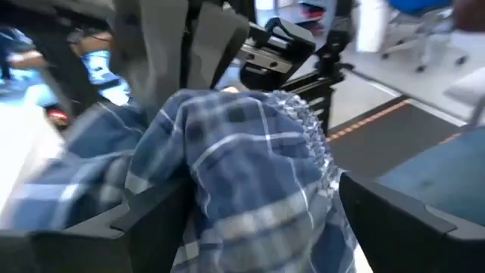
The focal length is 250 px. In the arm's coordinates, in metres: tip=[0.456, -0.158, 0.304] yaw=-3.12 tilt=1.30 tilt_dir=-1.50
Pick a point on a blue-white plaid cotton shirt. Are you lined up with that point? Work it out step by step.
Blue-white plaid cotton shirt: pixel (242, 174)
Where the gripper would land, going straight down: (267, 182)
Gap right in the image ~ -0.007 m
Gap up in the image ~ -0.015 m (as if seen from straight overhead; perspective puts the point's pixel above the landing spot)
Image right, in the arm's axes = (cos(yaw), sin(yaw)) = (cos(-3.12), sin(-3.12)) = (-1.000, -0.022)
Image up, in the arm's axes = (-sin(yaw), cos(yaw)) = (0.022, -1.000)
Move = gap right * image right + gap up * image up = -0.007 * (-1.000, -0.022) + (-0.015) * (0.022, -1.000) = (0.007, 0.015) m
Target = tip + move = (0.456, -0.158) + (0.007, 0.015) = (0.463, -0.143) m
Distance to move = sqrt(0.007**2 + 0.015**2) = 0.017 m
Lined up (within 0.02 m)? 0.017 < 0.02, so yes
